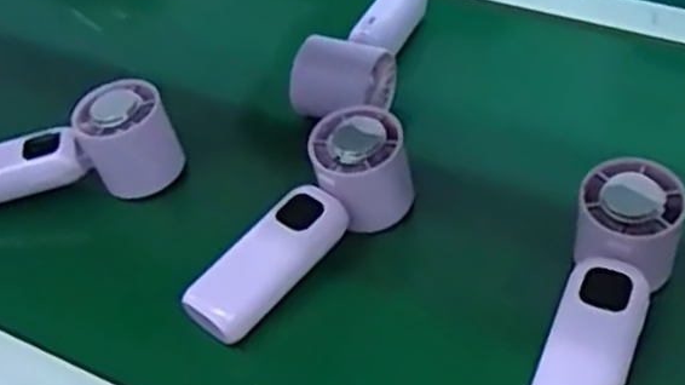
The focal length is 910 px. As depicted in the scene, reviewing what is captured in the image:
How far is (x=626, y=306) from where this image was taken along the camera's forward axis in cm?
44.3

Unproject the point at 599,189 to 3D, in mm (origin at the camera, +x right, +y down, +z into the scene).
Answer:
(135, -2, 472)

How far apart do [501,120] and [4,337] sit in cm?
47.5

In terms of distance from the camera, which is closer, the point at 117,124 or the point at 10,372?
the point at 10,372

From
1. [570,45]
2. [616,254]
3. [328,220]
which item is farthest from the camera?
[570,45]

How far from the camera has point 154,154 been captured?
0.562 meters

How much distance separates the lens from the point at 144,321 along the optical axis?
67.4 centimetres

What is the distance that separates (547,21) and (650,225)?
37.6cm

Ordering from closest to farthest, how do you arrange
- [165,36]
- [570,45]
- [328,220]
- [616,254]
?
[616,254] < [328,220] < [570,45] < [165,36]

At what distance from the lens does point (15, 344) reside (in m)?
0.488

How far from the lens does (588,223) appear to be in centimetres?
46.5

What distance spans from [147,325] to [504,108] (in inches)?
14.24

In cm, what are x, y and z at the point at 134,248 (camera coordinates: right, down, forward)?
(-14.8, 4.0, 65.3)

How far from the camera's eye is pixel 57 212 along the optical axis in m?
0.614

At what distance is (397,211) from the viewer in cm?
53.5

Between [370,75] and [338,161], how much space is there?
9.3 cm

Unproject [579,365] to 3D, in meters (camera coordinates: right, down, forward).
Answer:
(0.113, 0.083, 0.433)

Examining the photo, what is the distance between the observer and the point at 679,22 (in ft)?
2.165

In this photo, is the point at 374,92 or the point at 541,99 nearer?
the point at 374,92

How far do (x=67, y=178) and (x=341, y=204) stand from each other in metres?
0.178

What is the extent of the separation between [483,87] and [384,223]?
0.314m

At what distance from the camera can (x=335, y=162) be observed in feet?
1.696
